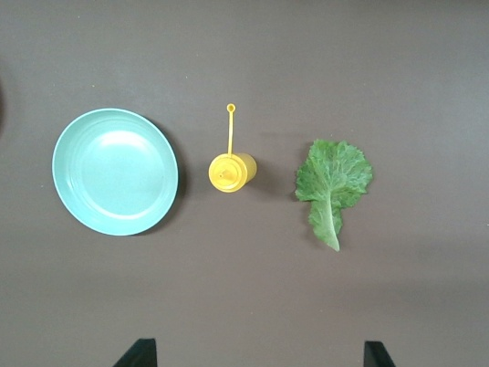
| breadth of the mint-green plate | 7.8 inches |
| est. distance the mint-green plate at x=115, y=163 to the green lettuce leaf at x=334, y=177 | 13.8 inches |
